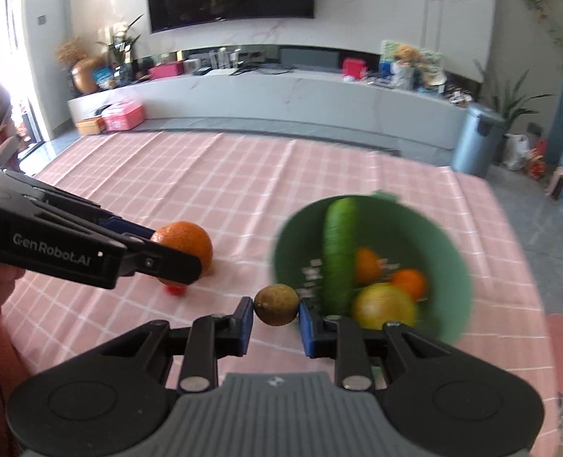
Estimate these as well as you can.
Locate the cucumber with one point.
<338, 256>

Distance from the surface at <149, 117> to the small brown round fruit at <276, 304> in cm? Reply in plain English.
Straight line: 218.8 cm.

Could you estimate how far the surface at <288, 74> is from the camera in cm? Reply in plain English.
About 152.1 cm.

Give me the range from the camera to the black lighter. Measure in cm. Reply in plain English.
I can't find the black lighter in this picture.

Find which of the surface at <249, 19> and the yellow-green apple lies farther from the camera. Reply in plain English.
I think the surface at <249, 19>.

